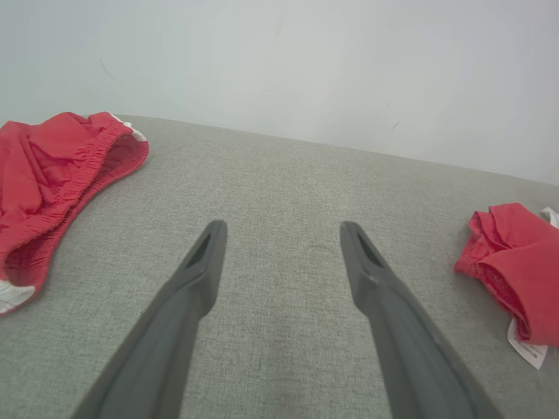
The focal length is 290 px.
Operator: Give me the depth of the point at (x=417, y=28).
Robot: 498 mm
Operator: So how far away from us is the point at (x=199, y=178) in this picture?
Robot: 281 mm
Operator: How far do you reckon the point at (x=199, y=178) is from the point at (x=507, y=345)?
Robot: 281 mm
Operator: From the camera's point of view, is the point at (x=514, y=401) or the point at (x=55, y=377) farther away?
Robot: The point at (x=514, y=401)
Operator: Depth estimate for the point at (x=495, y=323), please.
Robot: 193 mm
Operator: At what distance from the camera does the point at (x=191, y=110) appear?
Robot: 577 mm
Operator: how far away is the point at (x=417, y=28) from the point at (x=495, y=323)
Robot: 509 mm
